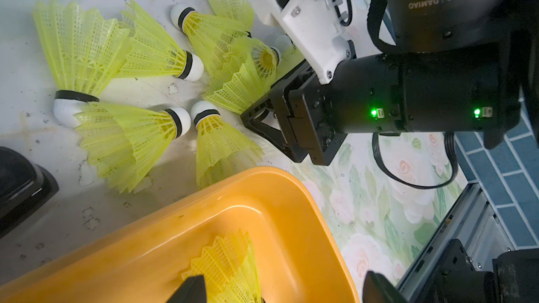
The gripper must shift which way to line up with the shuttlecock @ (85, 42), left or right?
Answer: left
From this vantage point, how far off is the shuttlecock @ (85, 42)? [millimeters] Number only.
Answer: 181
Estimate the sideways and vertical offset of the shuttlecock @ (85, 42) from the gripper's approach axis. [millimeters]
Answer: 142 to the left, 62 up
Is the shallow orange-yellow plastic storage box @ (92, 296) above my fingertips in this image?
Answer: no
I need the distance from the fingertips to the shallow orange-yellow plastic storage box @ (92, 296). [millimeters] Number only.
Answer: 158
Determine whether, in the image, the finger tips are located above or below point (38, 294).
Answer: above
